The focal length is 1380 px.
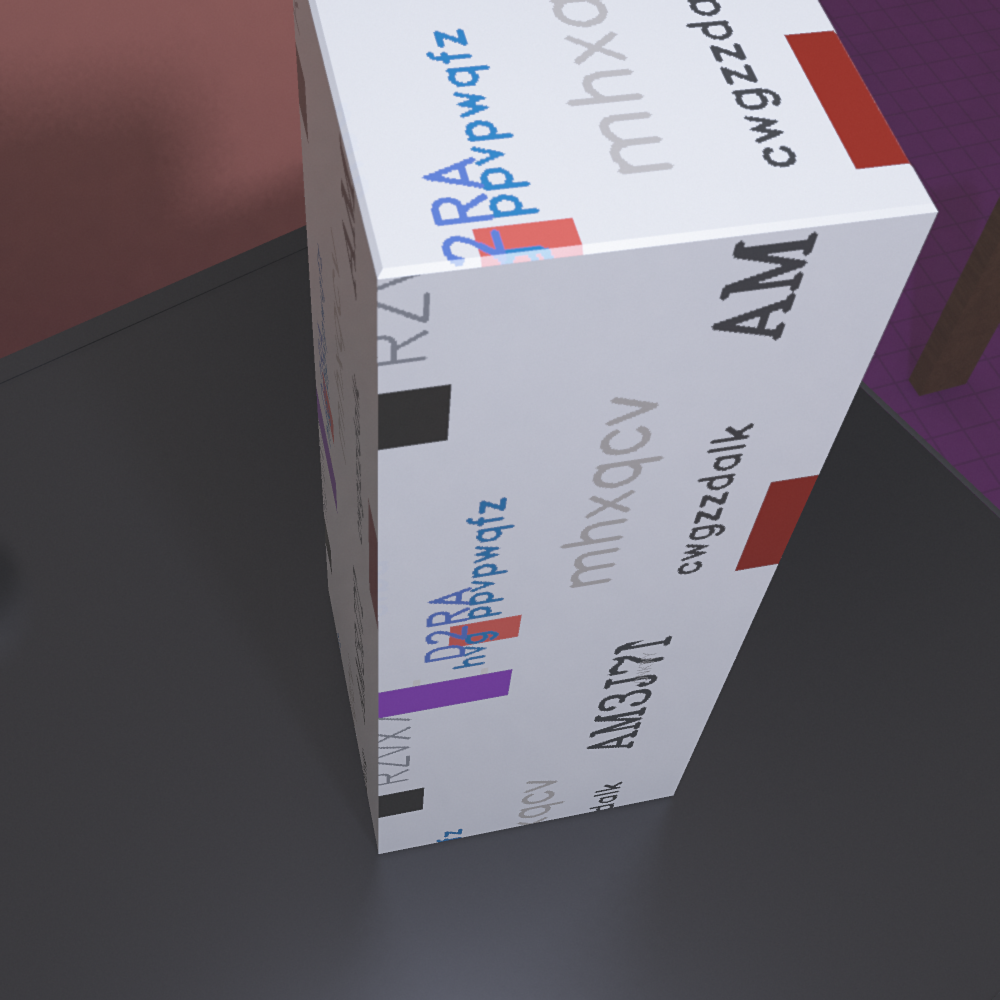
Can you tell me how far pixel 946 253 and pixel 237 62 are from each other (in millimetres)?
1639

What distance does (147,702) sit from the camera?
33.3 cm

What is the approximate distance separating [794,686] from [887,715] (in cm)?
2.4

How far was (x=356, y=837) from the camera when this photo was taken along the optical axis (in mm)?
318

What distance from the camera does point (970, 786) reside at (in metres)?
0.336

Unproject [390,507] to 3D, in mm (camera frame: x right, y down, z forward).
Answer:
(-16, 1, 199)

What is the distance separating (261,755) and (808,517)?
16.0 cm

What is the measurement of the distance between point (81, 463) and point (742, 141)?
0.245 meters

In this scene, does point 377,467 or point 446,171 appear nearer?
point 446,171

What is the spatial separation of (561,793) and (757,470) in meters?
0.122

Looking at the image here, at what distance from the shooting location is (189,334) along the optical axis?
0.399 metres

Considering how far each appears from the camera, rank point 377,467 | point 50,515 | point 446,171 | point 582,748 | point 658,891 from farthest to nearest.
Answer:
point 50,515
point 658,891
point 582,748
point 377,467
point 446,171

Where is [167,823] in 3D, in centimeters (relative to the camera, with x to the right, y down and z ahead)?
(-7.6, 7.4, 31.6)

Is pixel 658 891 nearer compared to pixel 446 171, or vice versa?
pixel 446 171

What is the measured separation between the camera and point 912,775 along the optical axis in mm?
337

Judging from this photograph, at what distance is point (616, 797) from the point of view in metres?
0.321

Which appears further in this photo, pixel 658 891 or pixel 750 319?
pixel 658 891

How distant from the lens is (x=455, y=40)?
0.184 m

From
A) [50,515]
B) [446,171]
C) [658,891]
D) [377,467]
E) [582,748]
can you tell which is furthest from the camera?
[50,515]

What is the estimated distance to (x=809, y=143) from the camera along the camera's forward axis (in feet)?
0.581

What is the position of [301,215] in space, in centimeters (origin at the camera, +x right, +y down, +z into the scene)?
(-11.2, -16.1, 78.0)

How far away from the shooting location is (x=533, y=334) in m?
0.174

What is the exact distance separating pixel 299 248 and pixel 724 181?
267 mm
